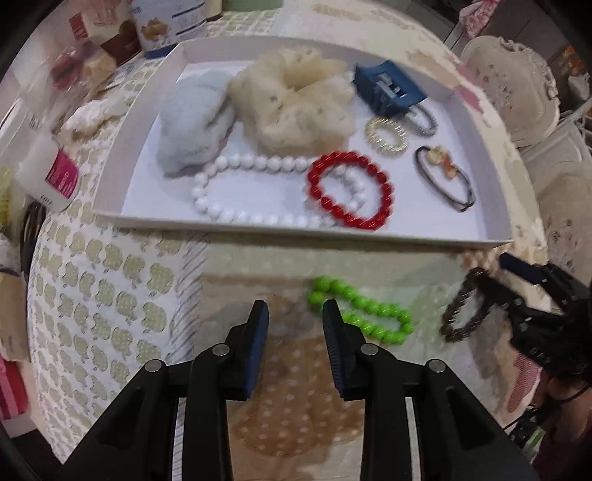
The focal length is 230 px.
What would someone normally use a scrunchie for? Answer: Tying back hair
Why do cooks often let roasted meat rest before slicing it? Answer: Resting helps the meat hold on to its juices when it is cut.
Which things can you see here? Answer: I can see a white tray holding scrunchies, beaded bracelets, hair ties and a dark blue clip, with a green beaded bracelet and a dark braided band on the table.
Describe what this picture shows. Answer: Black gripper jaws reach over a patterned tablecloth where a shallow box of hair accessories and bracelets sits, with more items lying outside it.
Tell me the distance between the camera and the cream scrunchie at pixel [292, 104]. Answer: about 5.1 in
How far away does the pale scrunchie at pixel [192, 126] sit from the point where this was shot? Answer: about 4.4 in
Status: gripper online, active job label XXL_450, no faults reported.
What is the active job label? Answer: The active job label is XXL_450.
